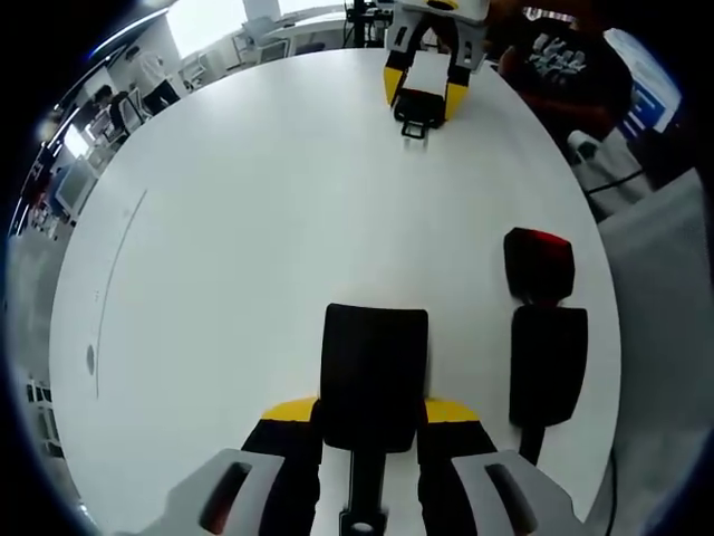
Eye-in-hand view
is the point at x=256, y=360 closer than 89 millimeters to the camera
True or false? False.
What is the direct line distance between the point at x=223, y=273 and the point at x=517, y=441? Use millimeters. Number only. 247
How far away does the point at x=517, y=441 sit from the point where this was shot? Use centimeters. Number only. 11.2
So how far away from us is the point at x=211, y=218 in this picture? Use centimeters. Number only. 17.2
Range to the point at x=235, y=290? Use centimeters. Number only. 15.0
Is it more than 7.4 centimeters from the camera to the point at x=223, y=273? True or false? True.
